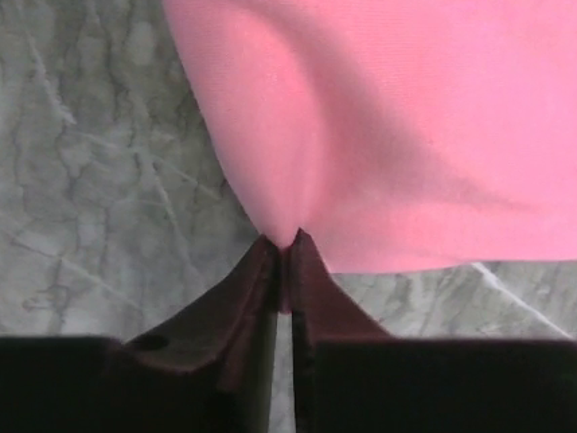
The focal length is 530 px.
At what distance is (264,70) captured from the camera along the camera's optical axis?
0.403 feet

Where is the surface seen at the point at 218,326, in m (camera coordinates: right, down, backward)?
(-0.011, 0.017, -0.084)

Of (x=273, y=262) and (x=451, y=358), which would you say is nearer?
(x=451, y=358)

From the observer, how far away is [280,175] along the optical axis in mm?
137

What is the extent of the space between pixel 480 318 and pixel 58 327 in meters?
0.14

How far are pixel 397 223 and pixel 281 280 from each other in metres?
0.04

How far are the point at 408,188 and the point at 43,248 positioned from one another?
99mm

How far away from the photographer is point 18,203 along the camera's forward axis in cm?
13.6

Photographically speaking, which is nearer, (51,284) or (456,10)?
(456,10)

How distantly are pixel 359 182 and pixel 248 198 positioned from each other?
0.03m

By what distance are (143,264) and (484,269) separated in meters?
0.11

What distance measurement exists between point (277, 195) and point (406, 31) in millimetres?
52

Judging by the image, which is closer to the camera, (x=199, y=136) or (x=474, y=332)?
(x=199, y=136)

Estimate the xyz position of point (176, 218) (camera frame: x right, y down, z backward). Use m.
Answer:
(-0.030, 0.000, -0.146)

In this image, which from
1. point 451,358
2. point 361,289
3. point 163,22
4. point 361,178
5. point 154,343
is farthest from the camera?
point 361,289

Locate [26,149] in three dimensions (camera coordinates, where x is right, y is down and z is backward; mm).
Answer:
(-64, -16, -129)

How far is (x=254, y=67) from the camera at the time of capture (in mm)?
122

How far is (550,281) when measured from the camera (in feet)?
0.60

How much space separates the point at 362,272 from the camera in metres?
0.16

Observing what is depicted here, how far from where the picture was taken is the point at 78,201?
0.14 meters

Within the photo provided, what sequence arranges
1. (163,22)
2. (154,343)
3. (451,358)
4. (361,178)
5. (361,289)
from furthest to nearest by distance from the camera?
(361,289), (361,178), (163,22), (154,343), (451,358)

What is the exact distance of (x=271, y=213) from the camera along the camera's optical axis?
5.61 inches

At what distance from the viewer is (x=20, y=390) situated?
0.03m
